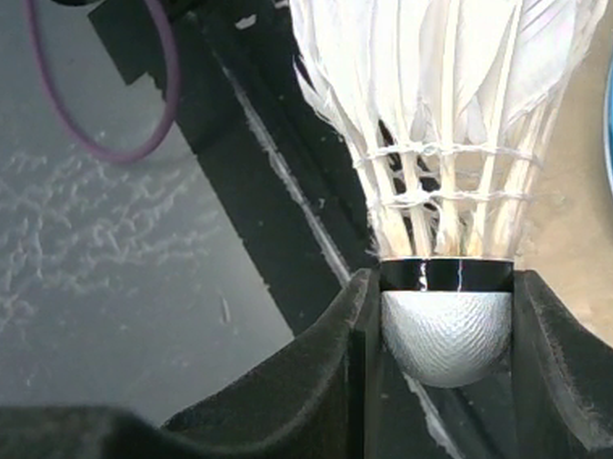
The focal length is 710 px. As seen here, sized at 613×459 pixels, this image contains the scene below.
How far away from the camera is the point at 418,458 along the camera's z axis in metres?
0.404

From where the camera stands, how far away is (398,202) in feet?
0.412

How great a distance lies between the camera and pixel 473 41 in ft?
0.385

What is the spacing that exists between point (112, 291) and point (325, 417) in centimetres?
44.7

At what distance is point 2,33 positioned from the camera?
56.4cm

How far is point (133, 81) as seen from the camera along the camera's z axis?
51.1 cm

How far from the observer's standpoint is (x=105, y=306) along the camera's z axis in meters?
0.505

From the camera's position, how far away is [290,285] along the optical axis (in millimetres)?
448

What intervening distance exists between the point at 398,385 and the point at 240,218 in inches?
5.77

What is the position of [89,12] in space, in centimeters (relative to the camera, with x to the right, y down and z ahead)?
(-14.9, -15.4, 53.2)

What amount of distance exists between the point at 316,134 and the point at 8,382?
276 mm

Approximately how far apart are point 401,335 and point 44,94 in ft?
1.553

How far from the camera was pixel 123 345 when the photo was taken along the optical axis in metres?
0.497

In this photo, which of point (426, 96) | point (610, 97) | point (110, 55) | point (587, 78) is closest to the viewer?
point (426, 96)

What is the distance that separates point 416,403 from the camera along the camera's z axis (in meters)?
0.408

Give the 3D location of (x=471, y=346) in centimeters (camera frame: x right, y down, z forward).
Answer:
(3.0, 2.1, 12.4)

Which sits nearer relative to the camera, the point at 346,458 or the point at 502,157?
the point at 346,458

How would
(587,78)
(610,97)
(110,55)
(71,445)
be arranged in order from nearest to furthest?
(71,445) < (610,97) < (587,78) < (110,55)

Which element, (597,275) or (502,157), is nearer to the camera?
(502,157)

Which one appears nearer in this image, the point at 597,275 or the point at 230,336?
the point at 597,275

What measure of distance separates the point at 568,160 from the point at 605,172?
0.074 ft

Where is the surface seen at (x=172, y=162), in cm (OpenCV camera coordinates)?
(-8.5, -4.5, 49.2)

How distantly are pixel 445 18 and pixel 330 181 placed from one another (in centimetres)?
32.7
